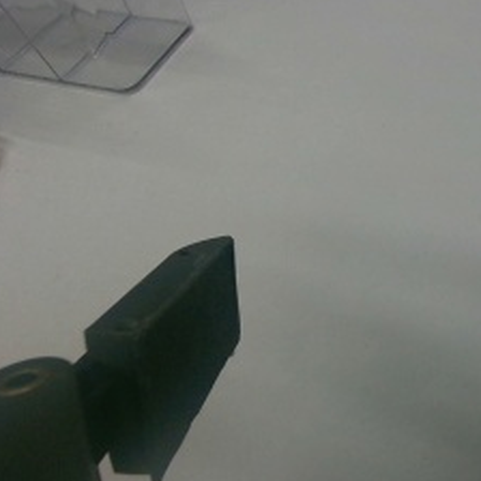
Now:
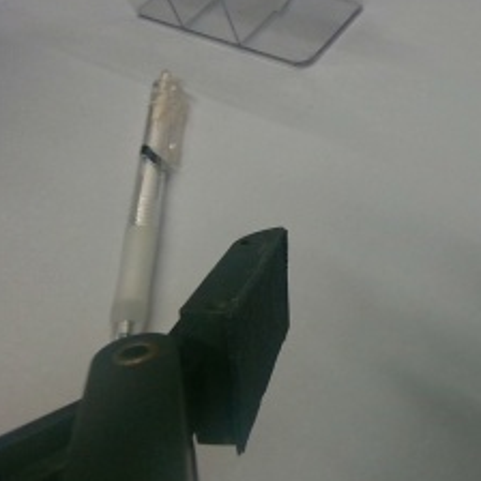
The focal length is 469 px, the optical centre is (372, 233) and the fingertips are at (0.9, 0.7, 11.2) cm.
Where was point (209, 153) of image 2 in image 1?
[21, 196]
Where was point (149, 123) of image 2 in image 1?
out of view
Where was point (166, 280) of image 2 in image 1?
out of view
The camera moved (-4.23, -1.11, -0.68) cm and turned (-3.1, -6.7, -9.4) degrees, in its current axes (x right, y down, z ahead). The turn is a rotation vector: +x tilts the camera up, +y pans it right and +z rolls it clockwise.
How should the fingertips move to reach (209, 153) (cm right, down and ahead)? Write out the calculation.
Match in image 1: (21, 196)
Lens distortion: small
Without the rotation = (21, 196) rotated by (3.1, 6.7, 9.4) degrees = (109, 125)
Parallax in x = 109 − 209 = -100 px
Pixels from centre = 109 − 372 = -263 px
Depth = (focal length × move right − pixels from centre × move ahead) ÷ parallax = (469 × (-4.23) − (-263) × (-0.68)) ÷ (-100) = (-1983.87 − 178.84) ÷ (-100) = -2162.71 ÷ (-100) = 21.6 cm
Right of the camera = (x − centre x) × depth ÷ focal length = (209 − 372) × 21.6 ÷ 469 = -7.5 cm
Down from the camera = (y − centre y) × depth ÷ focal length = (153 − 233) × 21.6 ÷ 469 = -3.7 cm
From the fingertips = (right, down, depth) − fingertips = (-7.5, -3.7, 21.6) − (0.9, 0.7, 11.2) = (-8.4, -4.4, 10.4) cm
Between the fingers? no
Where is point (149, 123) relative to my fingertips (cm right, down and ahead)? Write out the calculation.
Match in image 1: out of view, so can't triangulate
Estimated depth ≈ 21.5 cm
Right of the camera = (x − centre x) × depth ÷ focal length = (149 − 372) × 21.5 ÷ 469 = -10.2 cm
Down from the camera = (y − centre y) × depth ÷ focal length = (123 − 233) × 21.5 ÷ 469 = -5.0 cm
From the fingertips = (right, down, depth) − fingertips = (-10.2, -5.0, 21.5) − (0.9, 0.7, 11.2) = (-11.1, -5.7, 10.3) cm
Between the fingers? no
